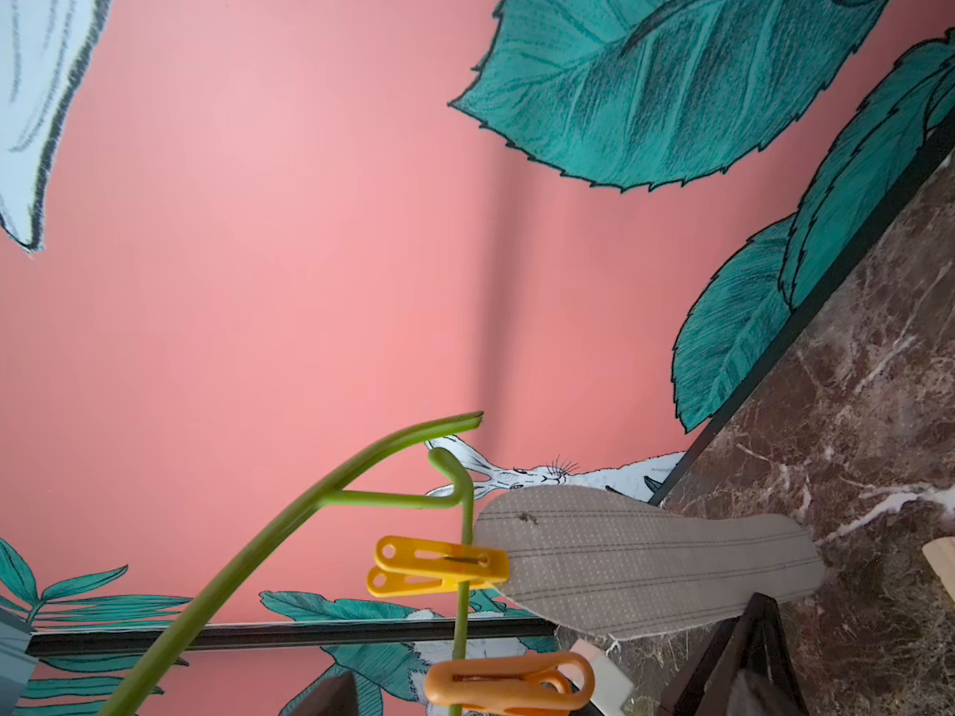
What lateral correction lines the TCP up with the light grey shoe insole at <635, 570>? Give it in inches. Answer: 1.9 inches to the right
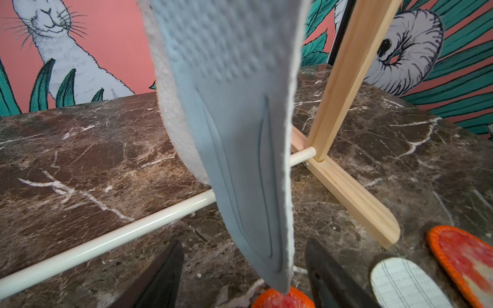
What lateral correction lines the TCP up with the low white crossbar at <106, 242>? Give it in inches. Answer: 4.4 inches to the left
